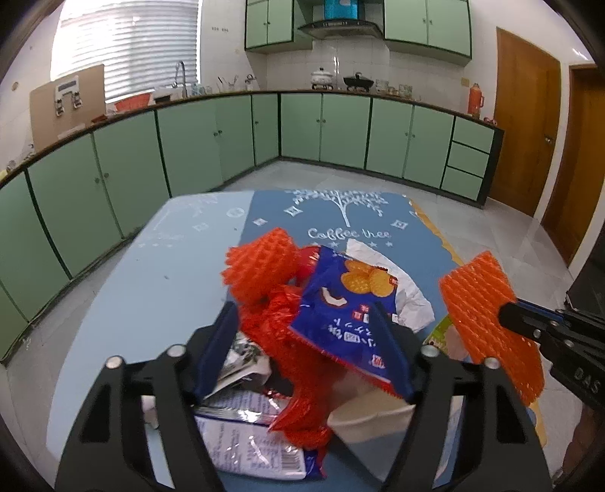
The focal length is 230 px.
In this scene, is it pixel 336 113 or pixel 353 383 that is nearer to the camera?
pixel 353 383

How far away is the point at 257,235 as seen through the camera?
0.344 meters

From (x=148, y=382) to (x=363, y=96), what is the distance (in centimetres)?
214.9

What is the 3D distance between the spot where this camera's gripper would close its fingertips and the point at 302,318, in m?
0.011

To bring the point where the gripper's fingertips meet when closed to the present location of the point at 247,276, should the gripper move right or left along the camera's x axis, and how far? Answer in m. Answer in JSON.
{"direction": "left", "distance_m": 0.044}

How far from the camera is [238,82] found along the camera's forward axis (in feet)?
6.599

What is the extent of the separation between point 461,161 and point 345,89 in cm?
137.3

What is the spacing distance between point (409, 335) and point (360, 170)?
7.095ft

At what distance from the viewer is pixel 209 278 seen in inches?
10.67

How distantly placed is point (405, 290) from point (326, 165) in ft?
7.050

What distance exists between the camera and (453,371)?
6.4 cm

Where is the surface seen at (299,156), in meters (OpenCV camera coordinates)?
(-0.049, -0.943, 2.267)

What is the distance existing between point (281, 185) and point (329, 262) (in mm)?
1711

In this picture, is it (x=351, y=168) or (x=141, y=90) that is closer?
(x=141, y=90)

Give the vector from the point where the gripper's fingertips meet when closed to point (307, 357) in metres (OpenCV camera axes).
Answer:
(0.003, 0.037, 0.011)

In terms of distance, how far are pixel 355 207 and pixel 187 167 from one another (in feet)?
4.548

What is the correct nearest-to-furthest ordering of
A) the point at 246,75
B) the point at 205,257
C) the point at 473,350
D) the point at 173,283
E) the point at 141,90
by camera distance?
the point at 473,350, the point at 173,283, the point at 205,257, the point at 141,90, the point at 246,75

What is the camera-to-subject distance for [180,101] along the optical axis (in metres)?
1.108

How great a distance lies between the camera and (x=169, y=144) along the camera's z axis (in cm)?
118.6

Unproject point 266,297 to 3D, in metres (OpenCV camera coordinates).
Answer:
(-0.030, 0.040, 0.184)

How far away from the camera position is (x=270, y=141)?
2122mm

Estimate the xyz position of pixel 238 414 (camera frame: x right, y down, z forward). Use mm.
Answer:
(-48, 121, 133)

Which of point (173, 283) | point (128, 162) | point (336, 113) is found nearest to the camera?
point (173, 283)

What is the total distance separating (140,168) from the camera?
3.475 feet

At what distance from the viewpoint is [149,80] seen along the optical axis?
3.864 feet

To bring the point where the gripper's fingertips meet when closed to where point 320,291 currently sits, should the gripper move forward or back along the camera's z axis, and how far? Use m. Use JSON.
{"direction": "forward", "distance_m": 0.035}

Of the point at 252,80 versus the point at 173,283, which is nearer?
the point at 173,283
